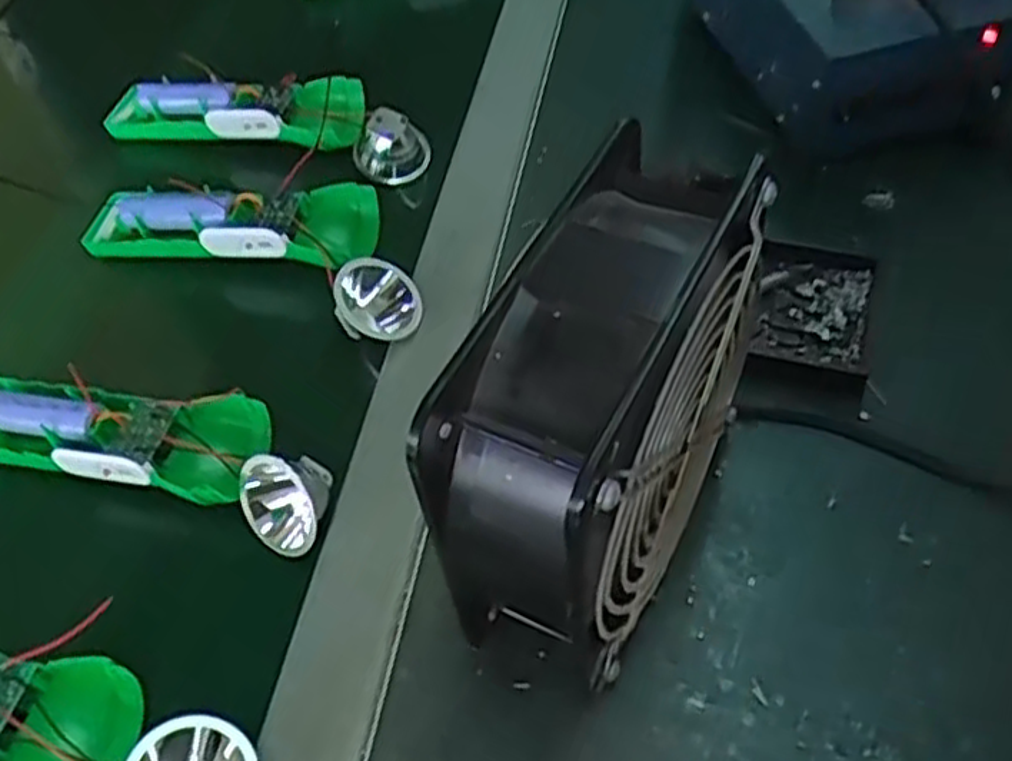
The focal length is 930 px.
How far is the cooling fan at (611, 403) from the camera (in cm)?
31.8
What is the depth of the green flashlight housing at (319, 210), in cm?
47.4
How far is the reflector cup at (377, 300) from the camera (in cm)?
43.7
